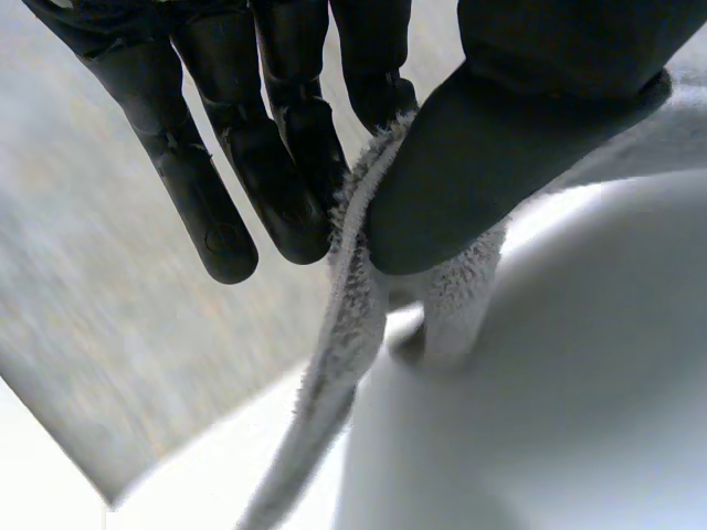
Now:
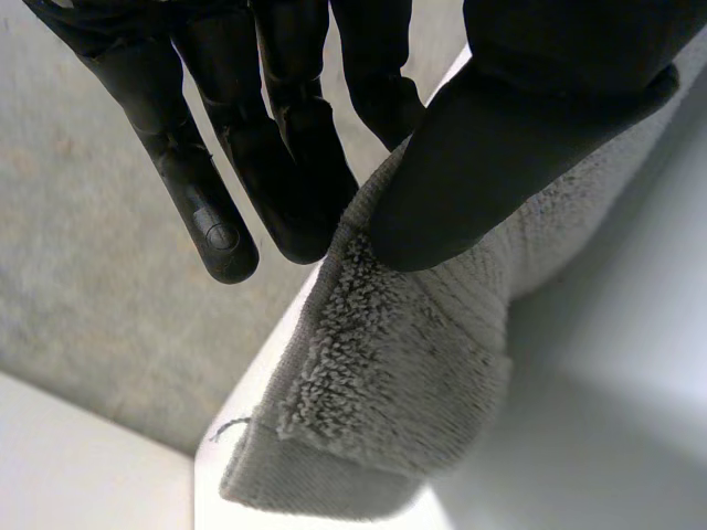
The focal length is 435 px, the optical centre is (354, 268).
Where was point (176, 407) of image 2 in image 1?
[121, 437]
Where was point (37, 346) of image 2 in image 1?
[8, 309]
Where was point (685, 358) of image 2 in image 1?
out of view
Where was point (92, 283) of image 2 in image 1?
[96, 265]
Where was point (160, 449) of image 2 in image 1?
[80, 481]
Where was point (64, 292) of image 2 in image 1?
[64, 263]
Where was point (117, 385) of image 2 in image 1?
[70, 386]
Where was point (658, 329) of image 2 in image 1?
out of view
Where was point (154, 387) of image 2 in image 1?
[108, 403]
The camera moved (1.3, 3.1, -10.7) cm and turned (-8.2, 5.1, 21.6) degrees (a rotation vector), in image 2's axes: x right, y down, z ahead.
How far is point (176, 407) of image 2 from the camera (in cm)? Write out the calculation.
Same point in image 1: (121, 437)
Lens distortion: small
Without the rotation = (121, 437) rotated by (8.2, -5.1, -21.6) degrees = (153, 454)
Parallax in y = 454 - 407 = 47 px
Pixels from centre = 454 - 268 = 186 px
Depth = (focal length * move down - pixels from centre * move ahead) / parallax = (435 * 3.1 - 186 * (-10.7)) / 47 = (1348.5 - (-1990.2)) / 47 = 3338.7 / 47 = 71.0 cm
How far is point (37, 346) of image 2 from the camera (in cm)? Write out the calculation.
Same point in image 1: (8, 309)
Lens distortion: small
Without the rotation = (8, 309) rotated by (8.2, -5.1, -21.6) degrees = (-18, 387)
Parallax in x = -18 - 37 = -55 px
Pixels from centre = -18 - 354 = -372 px
Depth = (focal length * move right - pixels from centre * move ahead) / parallax = (435 * 1.3 - (-372) * (-10.7)) / (-55) = (565.5 - 3980.4) / (-55) = -3414.9 / (-55) = 62.1 cm
